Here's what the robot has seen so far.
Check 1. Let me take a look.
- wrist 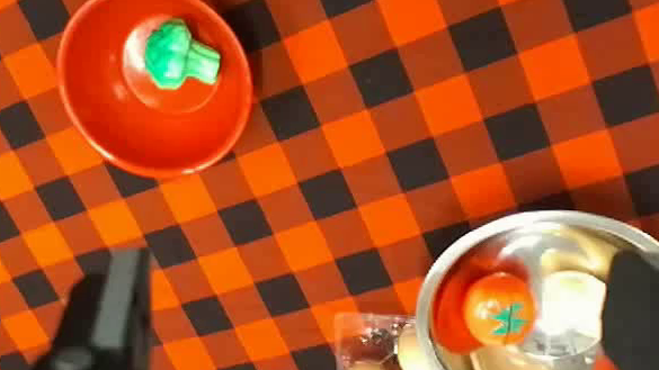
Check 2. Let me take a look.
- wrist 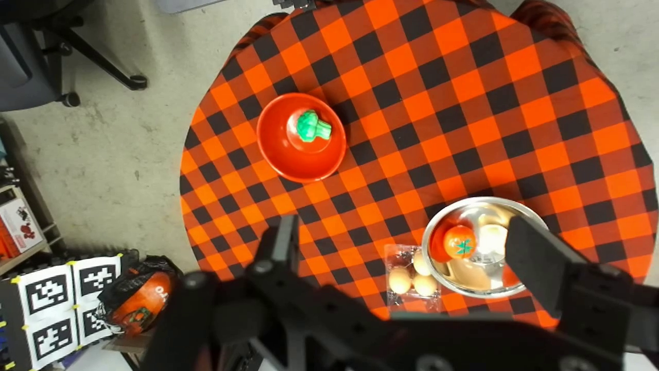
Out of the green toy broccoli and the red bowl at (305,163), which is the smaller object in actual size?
the green toy broccoli
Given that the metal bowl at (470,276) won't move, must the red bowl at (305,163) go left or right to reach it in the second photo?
right
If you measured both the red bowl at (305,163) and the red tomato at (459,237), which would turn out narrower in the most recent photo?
the red tomato
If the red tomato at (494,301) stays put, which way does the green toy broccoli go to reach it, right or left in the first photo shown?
right
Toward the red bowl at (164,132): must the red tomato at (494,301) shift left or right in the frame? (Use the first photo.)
left
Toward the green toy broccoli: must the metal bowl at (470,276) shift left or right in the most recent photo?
left
